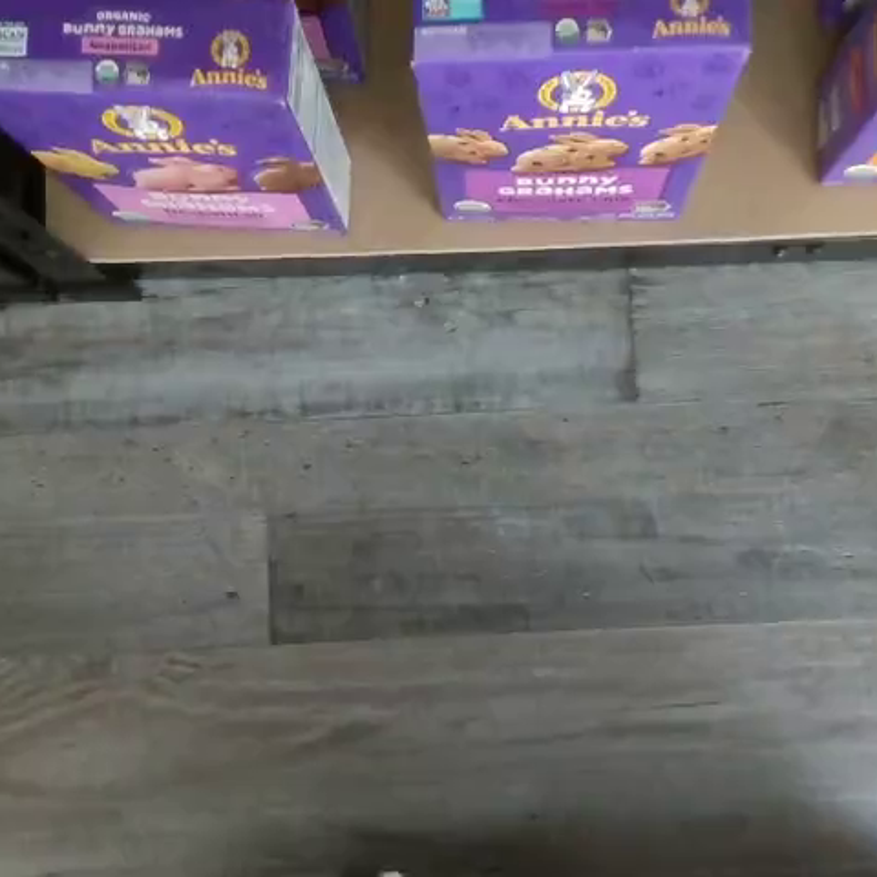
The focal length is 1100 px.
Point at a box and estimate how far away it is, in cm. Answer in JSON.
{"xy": [572, 108], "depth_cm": 49.6}
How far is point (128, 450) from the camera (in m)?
0.714
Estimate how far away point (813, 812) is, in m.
0.667
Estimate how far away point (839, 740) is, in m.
0.671
